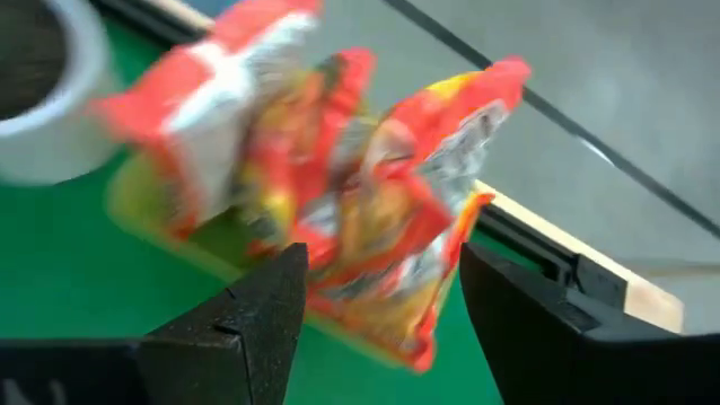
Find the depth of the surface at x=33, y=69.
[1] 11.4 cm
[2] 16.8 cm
2
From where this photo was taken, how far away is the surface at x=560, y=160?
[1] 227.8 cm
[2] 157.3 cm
2
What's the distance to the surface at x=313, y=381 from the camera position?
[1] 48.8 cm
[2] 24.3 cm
2
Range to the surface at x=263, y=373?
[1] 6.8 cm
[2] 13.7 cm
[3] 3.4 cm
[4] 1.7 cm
1
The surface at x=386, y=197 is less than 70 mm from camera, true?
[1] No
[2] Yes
1
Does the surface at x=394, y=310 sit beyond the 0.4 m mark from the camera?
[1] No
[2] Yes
1
